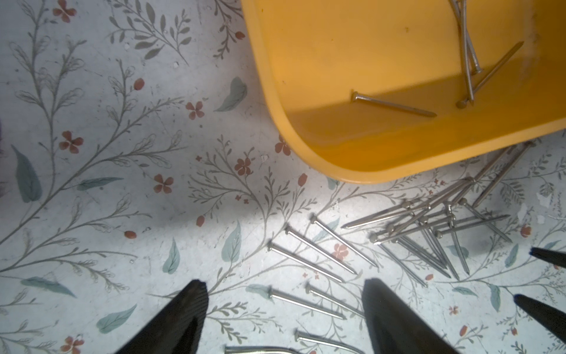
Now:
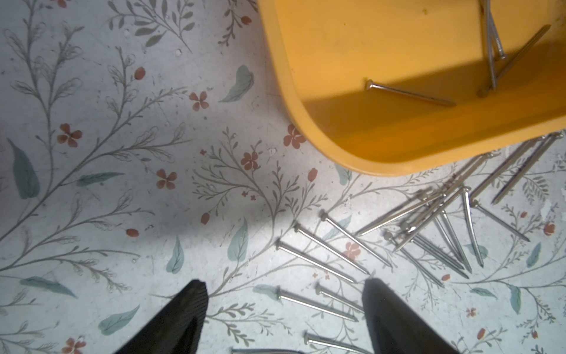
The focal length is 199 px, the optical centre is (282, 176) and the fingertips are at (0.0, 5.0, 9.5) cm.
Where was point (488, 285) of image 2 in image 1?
[469, 284]
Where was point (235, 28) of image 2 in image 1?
[230, 43]
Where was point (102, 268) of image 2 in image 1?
[101, 269]
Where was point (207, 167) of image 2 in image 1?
[202, 173]
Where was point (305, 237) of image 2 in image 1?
[296, 239]
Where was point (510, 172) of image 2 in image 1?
[488, 177]
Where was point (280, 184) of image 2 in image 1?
[272, 189]
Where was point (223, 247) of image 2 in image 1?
[218, 249]
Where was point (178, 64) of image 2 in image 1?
[175, 75]
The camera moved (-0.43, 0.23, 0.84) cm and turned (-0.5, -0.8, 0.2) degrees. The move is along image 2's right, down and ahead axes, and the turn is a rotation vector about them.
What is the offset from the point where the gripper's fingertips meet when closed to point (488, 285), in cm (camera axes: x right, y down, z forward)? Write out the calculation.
Match in image 1: (469, 284)
Lens distortion: small
With the camera's turn undone = (469, 284) rotated by (0.5, 0.8, -0.2) degrees = (474, 283)
Shift in x = 474 - 488 = -14 px
Pixels from centre = 474 - 282 = 192 px
Depth = (focal length * move right - pixels from centre * move ahead) / shift = (199 * (-0.43) - 192 * 0.84) / (-14) = (-85.57 - 161.28) / (-14) = -246.85 / (-14) = 17.6 cm
Right of the camera ≈ 18.4 cm
Down from the camera ≈ 9.1 cm
Offset = (right, down, depth) - fingertips = (18.4, 9.1, 17.6) - (0.0, 5.0, 9.5) = (18.4, 4.1, 8.1) cm
Between the fingers? no
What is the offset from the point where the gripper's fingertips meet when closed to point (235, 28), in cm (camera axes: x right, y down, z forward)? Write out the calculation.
Match in image 1: (230, 43)
Lens distortion: small
With the camera's turn undone = (230, 43) rotated by (0.5, 0.8, -0.2) degrees = (232, 41)
Shift in y = 41 - 28 = 13 px
Pixels from centre = 41 - 176 = -135 px
Depth = (focal length * move down - pixels from centre * move ahead) / shift = (199 * 0.23 - (-135) * 0.84) / 13 = (45.77 - (-113.4)) / 13 = 159.17 / 13 = 12.2 cm
Right of the camera ≈ -2.9 cm
Down from the camera ≈ -8.5 cm
Offset = (right, down, depth) - fingertips = (-2.9, -8.5, 12.2) - (0.0, 5.0, 9.5) = (-2.9, -13.5, 2.7) cm
Between the fingers? no
